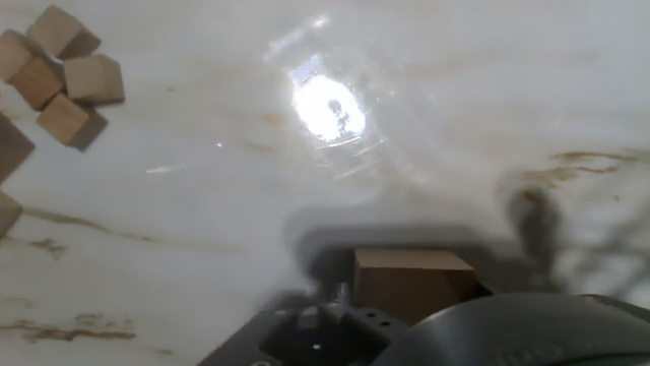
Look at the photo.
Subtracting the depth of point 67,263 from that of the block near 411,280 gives -5.6 centimetres.
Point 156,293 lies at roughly 24.6 centimetres from the camera.
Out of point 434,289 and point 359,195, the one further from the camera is point 359,195.
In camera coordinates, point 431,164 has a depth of 24.4 centimetres.
